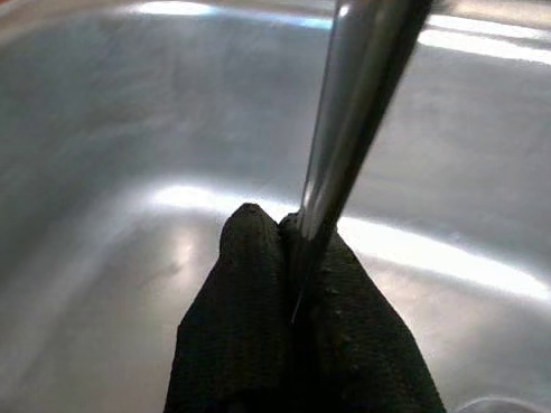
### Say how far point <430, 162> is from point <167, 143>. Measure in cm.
20.2 centimetres

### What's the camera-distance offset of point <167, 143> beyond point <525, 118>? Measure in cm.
5.5 centimetres

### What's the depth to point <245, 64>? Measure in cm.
31.7 centimetres

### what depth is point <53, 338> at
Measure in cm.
29.8 centimetres

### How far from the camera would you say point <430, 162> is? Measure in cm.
33.7 centimetres

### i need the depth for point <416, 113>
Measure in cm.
31.7 centimetres

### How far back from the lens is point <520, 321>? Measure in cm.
35.6 centimetres

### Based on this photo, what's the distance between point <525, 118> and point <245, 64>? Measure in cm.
19.0 centimetres

